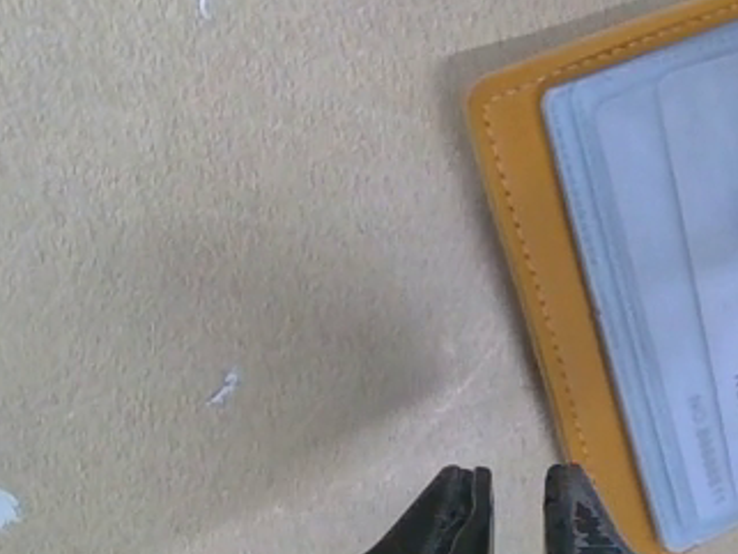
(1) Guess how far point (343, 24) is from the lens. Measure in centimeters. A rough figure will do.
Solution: Its depth is about 16 cm.
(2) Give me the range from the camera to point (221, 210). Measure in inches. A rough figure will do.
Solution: 6 in, roughly.
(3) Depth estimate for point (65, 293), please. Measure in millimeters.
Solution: Depth: 156 mm.
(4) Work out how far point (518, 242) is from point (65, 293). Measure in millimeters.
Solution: Close to 69 mm.
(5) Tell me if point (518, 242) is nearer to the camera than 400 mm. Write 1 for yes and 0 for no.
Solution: 1
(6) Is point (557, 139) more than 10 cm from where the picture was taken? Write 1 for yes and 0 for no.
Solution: 1
